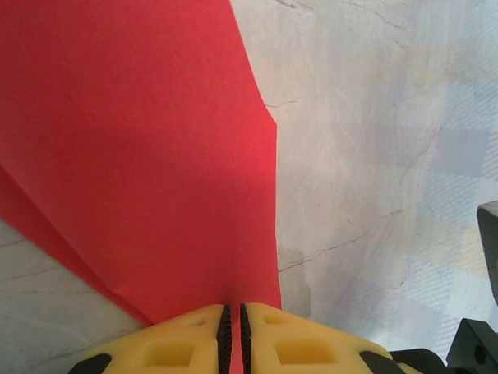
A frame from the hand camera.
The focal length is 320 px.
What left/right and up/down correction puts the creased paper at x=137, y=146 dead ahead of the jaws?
left by 0.8 inches, up by 2.1 inches
